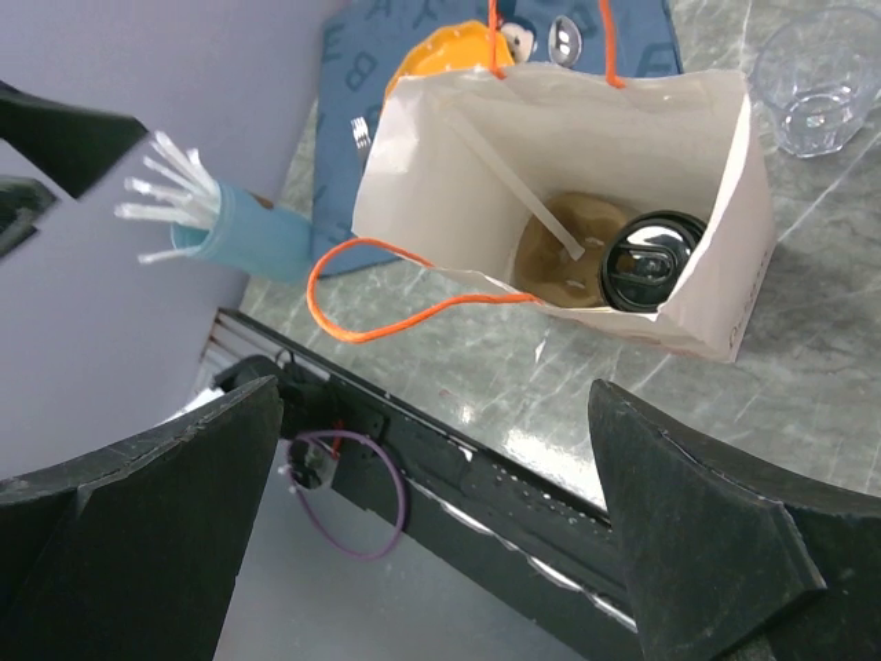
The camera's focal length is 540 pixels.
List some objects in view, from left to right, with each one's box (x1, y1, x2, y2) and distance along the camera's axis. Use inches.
1. white straw: [114, 204, 209, 229], 26.2 in
2. white straw: [124, 178, 194, 205], 26.7 in
3. light blue cup: [171, 182, 312, 282], 28.4 in
4. blue placemat: [312, 0, 681, 275], 30.8 in
5. metal fork: [351, 117, 372, 172], 29.5 in
6. white paper bag: [352, 63, 775, 361], 15.4 in
7. orange plate: [385, 21, 513, 99], 26.2 in
8. white straw: [445, 107, 585, 260], 15.4 in
9. metal spoon: [548, 15, 582, 69], 23.1 in
10. black cup lid: [600, 211, 705, 313], 15.6 in
11. clear glass cup: [752, 7, 881, 158], 18.3 in

